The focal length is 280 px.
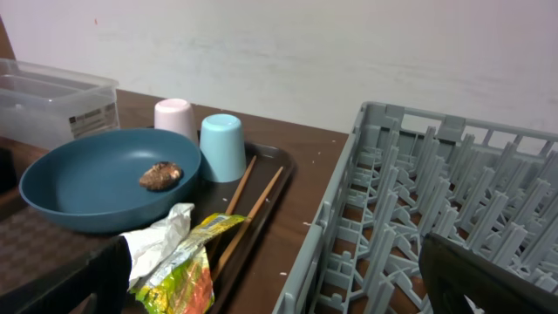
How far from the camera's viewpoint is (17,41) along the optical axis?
0.805 metres

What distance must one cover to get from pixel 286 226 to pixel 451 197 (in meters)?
0.261

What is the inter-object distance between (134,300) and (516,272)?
15.33 inches

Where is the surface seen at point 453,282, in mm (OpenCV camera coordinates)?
(50, 35, 78)

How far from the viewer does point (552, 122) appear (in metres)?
0.489

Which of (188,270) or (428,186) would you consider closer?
(188,270)

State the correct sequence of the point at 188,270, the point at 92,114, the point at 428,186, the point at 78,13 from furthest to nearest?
1. the point at 78,13
2. the point at 92,114
3. the point at 428,186
4. the point at 188,270

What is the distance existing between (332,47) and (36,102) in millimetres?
503

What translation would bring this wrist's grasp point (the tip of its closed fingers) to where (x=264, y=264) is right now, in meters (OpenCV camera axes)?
(-0.012, 0.081, 0.207)

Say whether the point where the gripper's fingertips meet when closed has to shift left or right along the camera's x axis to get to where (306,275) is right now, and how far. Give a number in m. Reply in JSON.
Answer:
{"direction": "right", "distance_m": 0.020}

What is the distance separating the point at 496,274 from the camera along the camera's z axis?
0.068 meters

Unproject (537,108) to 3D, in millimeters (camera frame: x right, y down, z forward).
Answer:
(454, -82, 487)

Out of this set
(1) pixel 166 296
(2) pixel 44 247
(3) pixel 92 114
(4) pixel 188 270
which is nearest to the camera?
(1) pixel 166 296

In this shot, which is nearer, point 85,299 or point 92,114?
point 85,299

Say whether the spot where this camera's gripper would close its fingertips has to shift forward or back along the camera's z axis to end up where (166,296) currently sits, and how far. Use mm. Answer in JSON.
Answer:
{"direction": "forward", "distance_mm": 129}

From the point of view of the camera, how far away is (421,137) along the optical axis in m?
0.489

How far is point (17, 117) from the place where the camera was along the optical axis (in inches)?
17.93

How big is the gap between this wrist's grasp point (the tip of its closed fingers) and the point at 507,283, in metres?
0.062

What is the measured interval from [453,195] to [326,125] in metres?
0.284

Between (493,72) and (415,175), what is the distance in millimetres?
231

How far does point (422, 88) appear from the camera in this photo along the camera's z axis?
532mm

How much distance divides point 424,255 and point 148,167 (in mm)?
411

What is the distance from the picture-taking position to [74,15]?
27.62 inches

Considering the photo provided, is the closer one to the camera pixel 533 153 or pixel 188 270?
pixel 188 270

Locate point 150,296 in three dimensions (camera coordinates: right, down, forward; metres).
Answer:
(-0.099, 0.111, 0.221)

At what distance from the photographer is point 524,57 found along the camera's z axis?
1.523 feet

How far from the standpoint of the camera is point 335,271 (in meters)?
0.283
